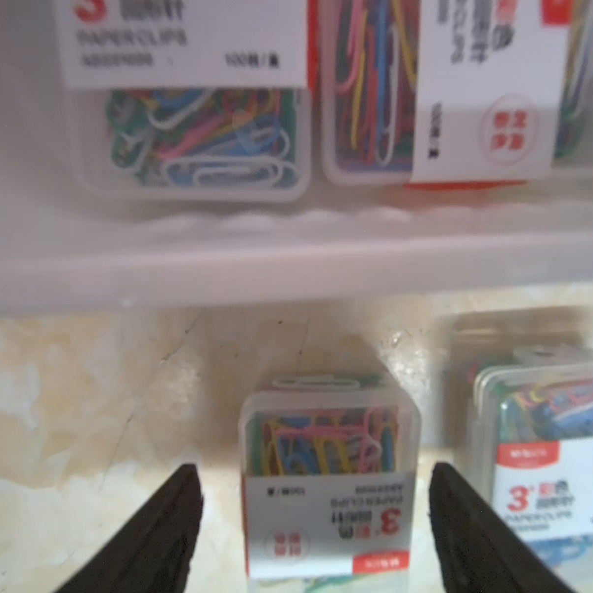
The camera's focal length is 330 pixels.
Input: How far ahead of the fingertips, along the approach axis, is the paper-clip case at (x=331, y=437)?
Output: about 0.5 cm
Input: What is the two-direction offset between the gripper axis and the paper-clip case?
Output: 0.5 cm right / 1.1 cm up
